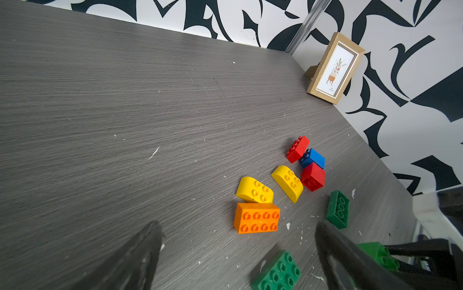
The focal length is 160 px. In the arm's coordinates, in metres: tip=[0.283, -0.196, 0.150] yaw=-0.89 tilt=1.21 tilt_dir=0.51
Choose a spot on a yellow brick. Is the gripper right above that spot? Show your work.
Yellow brick: at (253, 191)
Where the gripper would land: (188, 259)
Error right in the picture: about 0.080 m
Error up in the picture: about 0.082 m
Picture right, in the arm's axes = (cos(yaw), sin(yaw)) = (cos(-0.89), sin(-0.89)) = (0.629, -0.777)
Picture up, in the arm's axes = (-sin(yaw), cos(yaw)) = (0.777, 0.629)
Move = error right * picture right + error up * picture up = 0.080 * (0.629, -0.777) + 0.082 * (0.777, 0.629) = (0.114, -0.011) m
Goal = tip + move = (0.283, -0.196) + (0.114, -0.011) = (0.397, -0.207) m
Length of the move = sqrt(0.114^2 + (-0.011)^2) = 0.115 m
Lined up (within 0.02 m)? 0.115 >= 0.02, so no
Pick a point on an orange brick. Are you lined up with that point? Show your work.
Orange brick: at (256, 216)
Where the gripper would land: (188, 259)
Error right in the picture: about 0.077 m
Error up in the picture: about 0.044 m
Picture right, in the arm's axes = (cos(yaw), sin(yaw)) = (cos(-0.89), sin(-0.89)) = (0.629, -0.777)
Picture up, in the arm's axes = (-sin(yaw), cos(yaw)) = (0.777, 0.629)
Move = error right * picture right + error up * picture up = 0.077 * (0.629, -0.777) + 0.044 * (0.777, 0.629) = (0.083, -0.032) m
Goal = tip + move = (0.283, -0.196) + (0.083, -0.032) = (0.366, -0.228) m
Length of the move = sqrt(0.083^2 + (-0.032)^2) = 0.089 m
Lined up (within 0.02 m)? 0.089 >= 0.02, so no
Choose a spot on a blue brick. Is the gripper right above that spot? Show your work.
Blue brick: at (311, 156)
Where the gripper would land: (188, 259)
Error right in the picture: about 0.223 m
Error up in the picture: about 0.176 m
Picture right, in the arm's axes = (cos(yaw), sin(yaw)) = (cos(-0.89), sin(-0.89)) = (0.629, -0.777)
Picture up, in the arm's axes = (-sin(yaw), cos(yaw)) = (0.777, 0.629)
Move = error right * picture right + error up * picture up = 0.223 * (0.629, -0.777) + 0.176 * (0.777, 0.629) = (0.277, -0.063) m
Goal = tip + move = (0.283, -0.196) + (0.277, -0.063) = (0.560, -0.259) m
Length of the move = sqrt(0.277^2 + (-0.063)^2) = 0.284 m
Lined up (within 0.02 m)? 0.284 >= 0.02, so no
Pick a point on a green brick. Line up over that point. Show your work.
Green brick: at (338, 206)
Where the gripper would land: (188, 259)
Error right in the picture: about 0.272 m
Error up in the picture: about 0.089 m
Picture right, in the arm's axes = (cos(yaw), sin(yaw)) = (cos(-0.89), sin(-0.89)) = (0.629, -0.777)
Picture up, in the arm's axes = (-sin(yaw), cos(yaw)) = (0.777, 0.629)
Move = error right * picture right + error up * picture up = 0.272 * (0.629, -0.777) + 0.089 * (0.777, 0.629) = (0.240, -0.155) m
Goal = tip + move = (0.283, -0.196) + (0.240, -0.155) = (0.523, -0.351) m
Length of the move = sqrt(0.240^2 + (-0.155)^2) = 0.286 m
Already lined up (within 0.02 m)? 0.286 >= 0.02, so no
